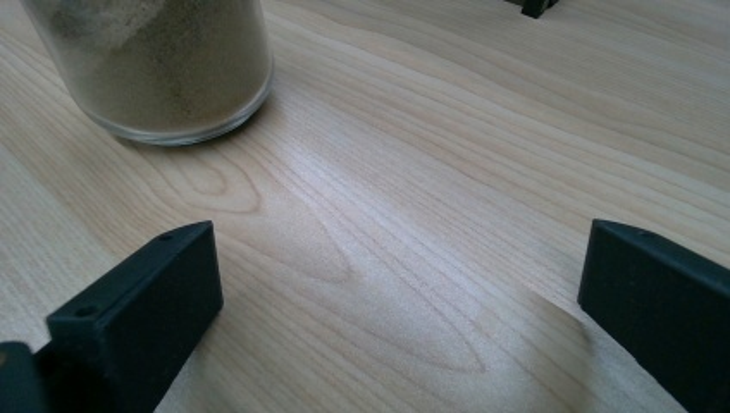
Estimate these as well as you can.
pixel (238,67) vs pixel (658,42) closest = Pixel (238,67).
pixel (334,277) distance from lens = 139 mm.
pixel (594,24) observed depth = 252 mm.
